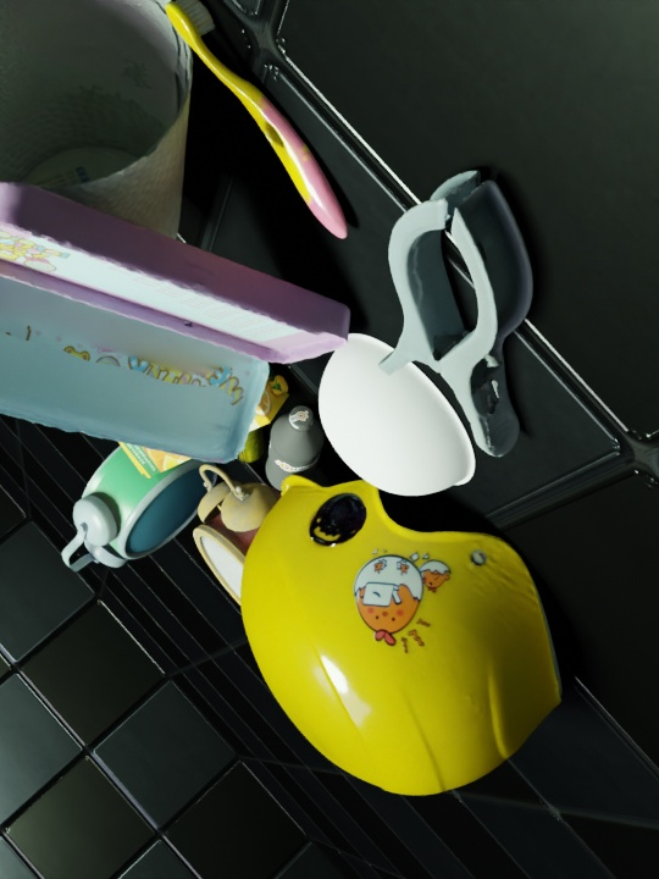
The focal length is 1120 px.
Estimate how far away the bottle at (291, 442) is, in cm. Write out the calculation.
Endpoints: (279, 416), (279, 490)
Real span ≈ 5.1 cm
Span in the image = 490 - 416 = 74 px
Distance from the camera = focal length × real span / span in the image = 1120 × 5.1 / 74 = 77.2 cm
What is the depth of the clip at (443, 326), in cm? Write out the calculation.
Endpoints: (494, 181), (477, 447)
Real span ≈ 12.1 cm
Span in the image = √((494 - 477)² + (447 - 181)²) = 267 px
Distance from the camera = focal length × real span / span in the image = 1120 × 12.1 / 267 = 50.8 cm
